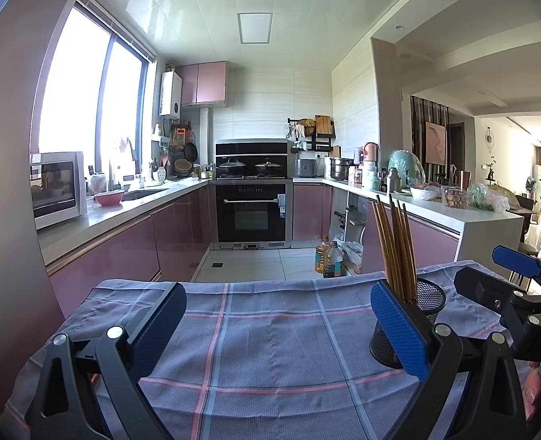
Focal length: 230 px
(1) Going by depth from the camera, is the spot at pixel 299,101 the nearer one relative to the spot at pixel 316,261? Return a boolean.
Solution: false
(2) the camera and the spot at pixel 128,203 more than 2.4 m apart? Return a boolean.
Solution: false
(3) Compute the depth of the spot at pixel 231,267 in camera coordinates. [meters] Round it. Reply in plain English.
Solution: Estimated at 2.2 m.
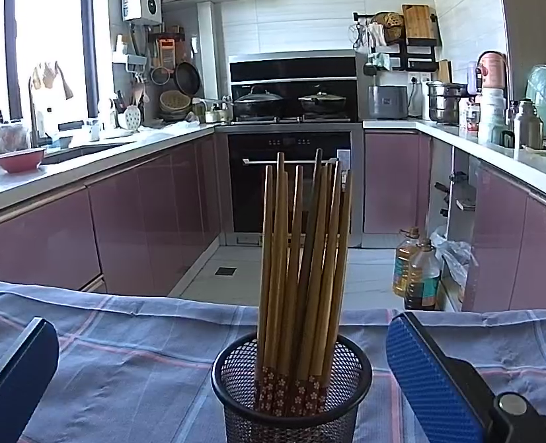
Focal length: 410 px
(4) Going by depth from the camera, is the spot at pixel 34,393 the nearer one relative to the spot at pixel 64,148? Return a boolean.
Solution: true
(5) the camera and the spot at pixel 420,271 more than 4 m apart? Return a boolean.
Solution: false
(6) Compute the depth of the spot at pixel 97,208 in camera coordinates. [meters] Round it. Reply in plain English.
Solution: Estimated at 1.2 m.
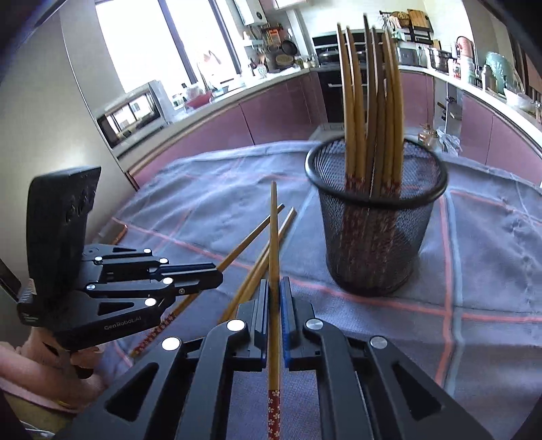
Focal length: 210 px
(7) Going by depth from the camera, is the spot at pixel 425,132 the nearer one relative to the spot at pixel 392,237? Return a boolean.
Solution: false
(8) the camera and the spot at pixel 416,240 more than 0.044 m apart? Return a boolean.
Solution: true
(9) Compute the depth of the spot at pixel 337,95 in camera coordinates. [meters] Round it. Reply in plain English.
Solution: Estimated at 1.8 m.
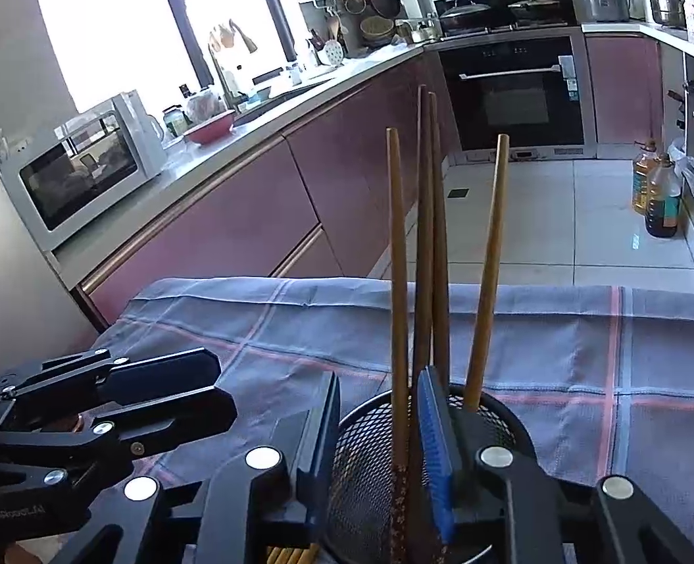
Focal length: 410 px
(10) Going by depth from the camera, is the spot at pixel 210,328 the nearer one relative to the spot at pixel 693,210? Return a boolean.
Solution: true
(11) the camera and the spot at pixel 468,476 more than 0.04 m apart? Return a boolean.
Solution: true
(12) Compute the depth of the spot at pixel 125,12 in camera coordinates. [meters] Round it. Reply in plain English.
Solution: Estimated at 1.2 m.
